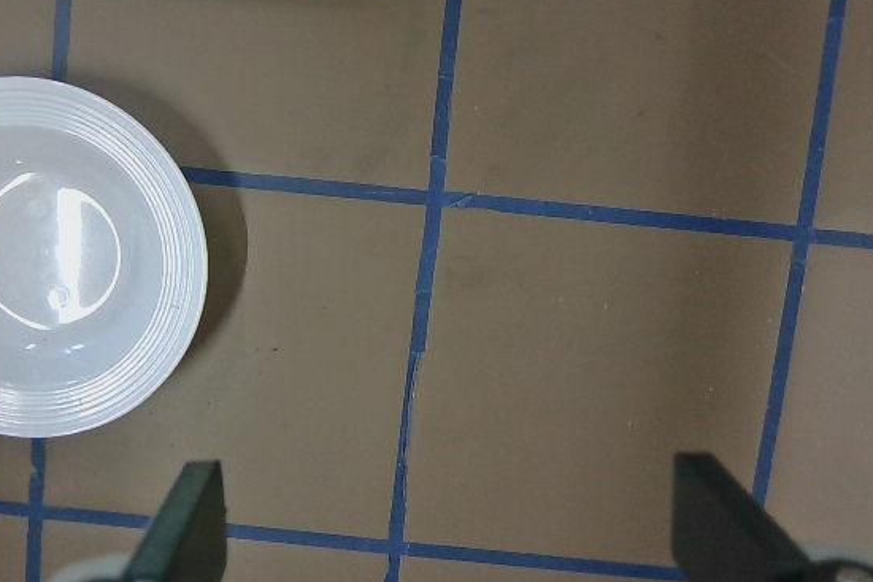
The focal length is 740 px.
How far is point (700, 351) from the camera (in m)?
0.48
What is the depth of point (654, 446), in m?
0.49
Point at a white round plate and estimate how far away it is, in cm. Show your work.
Pixel: (42, 238)
Edge pixels: (42, 80), (42, 436)
Apparent size = 436 - 80 = 356 px
Physical size ≈ 22.2 cm
Distance from the camera = focal length · physical size / apparent size = 740 · 22.2 / 356 = 46.1 cm
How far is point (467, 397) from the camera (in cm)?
48.8
